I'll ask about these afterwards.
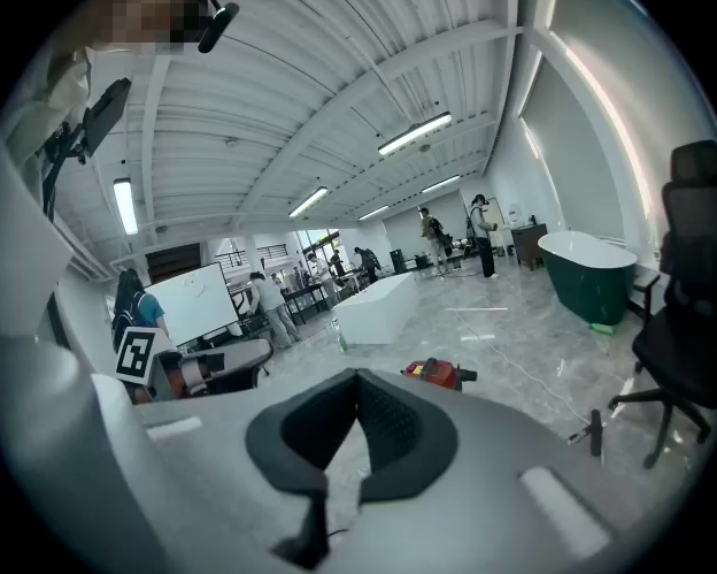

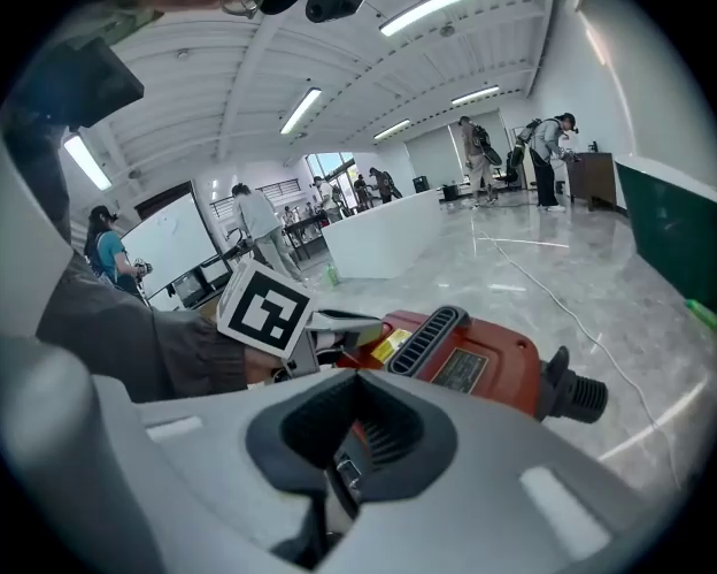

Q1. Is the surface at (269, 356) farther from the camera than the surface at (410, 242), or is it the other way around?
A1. the surface at (410, 242)

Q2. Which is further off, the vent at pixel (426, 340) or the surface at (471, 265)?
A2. the surface at (471, 265)

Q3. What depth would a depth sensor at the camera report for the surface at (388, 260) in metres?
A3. 1.4 m

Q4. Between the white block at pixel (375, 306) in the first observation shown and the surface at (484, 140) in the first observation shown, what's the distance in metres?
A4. 4.9 m

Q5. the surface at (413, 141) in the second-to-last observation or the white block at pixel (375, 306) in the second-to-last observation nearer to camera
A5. the white block at pixel (375, 306) in the second-to-last observation

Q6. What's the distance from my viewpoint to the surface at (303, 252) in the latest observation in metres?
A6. 4.0 m

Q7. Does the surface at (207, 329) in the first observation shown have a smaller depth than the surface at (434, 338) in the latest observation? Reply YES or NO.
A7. NO

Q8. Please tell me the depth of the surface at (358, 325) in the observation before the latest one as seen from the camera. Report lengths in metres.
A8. 2.2 m

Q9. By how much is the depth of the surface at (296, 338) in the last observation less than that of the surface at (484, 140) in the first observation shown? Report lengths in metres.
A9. 2.7 m

